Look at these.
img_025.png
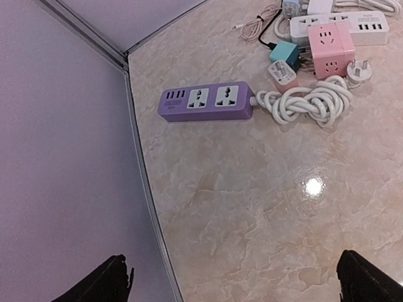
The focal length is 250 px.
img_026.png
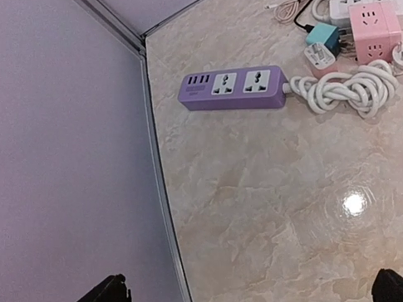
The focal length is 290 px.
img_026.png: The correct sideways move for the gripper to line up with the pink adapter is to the right.
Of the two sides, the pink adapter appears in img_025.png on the right.
